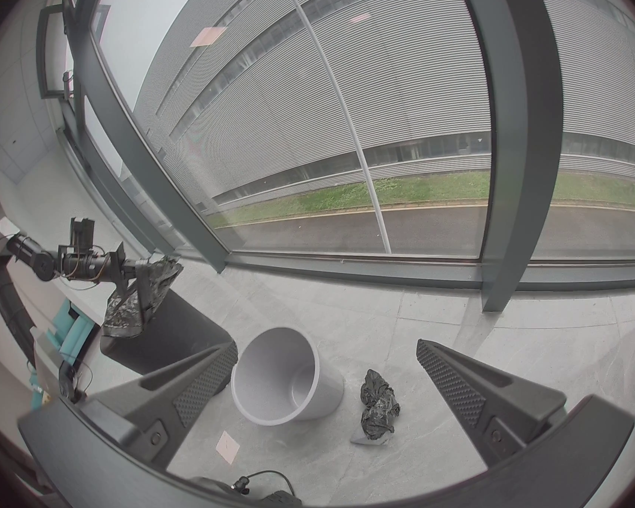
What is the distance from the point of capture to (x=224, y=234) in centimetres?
109.8

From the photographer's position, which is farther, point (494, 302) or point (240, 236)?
point (240, 236)

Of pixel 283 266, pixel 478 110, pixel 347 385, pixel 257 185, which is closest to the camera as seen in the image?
pixel 478 110

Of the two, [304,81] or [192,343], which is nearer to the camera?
[304,81]

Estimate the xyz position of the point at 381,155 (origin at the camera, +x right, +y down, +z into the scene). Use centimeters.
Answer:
(16.0, -24.6, 43.2)

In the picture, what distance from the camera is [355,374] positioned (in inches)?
20.10

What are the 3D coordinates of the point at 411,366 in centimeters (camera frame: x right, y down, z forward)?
(25.8, 31.4, 45.9)

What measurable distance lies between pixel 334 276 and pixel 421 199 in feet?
1.448

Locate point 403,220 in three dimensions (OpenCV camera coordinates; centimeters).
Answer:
(26.0, -9.9, 54.8)

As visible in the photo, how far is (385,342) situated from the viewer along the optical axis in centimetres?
53.8

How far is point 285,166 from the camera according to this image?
0.584 meters

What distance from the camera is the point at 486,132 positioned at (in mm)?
273

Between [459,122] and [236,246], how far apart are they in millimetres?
1199

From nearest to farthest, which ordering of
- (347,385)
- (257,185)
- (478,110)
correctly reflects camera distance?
(478,110) → (347,385) → (257,185)

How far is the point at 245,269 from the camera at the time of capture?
3.666 feet

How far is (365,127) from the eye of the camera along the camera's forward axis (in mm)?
396

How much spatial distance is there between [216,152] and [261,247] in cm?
53.1

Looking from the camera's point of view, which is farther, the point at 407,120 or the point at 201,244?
the point at 201,244

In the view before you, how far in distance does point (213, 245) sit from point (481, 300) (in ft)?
4.503

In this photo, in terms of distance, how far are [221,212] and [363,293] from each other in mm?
805

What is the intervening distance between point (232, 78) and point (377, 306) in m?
0.849

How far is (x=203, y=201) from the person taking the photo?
0.938m

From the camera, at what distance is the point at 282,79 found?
0.372 metres
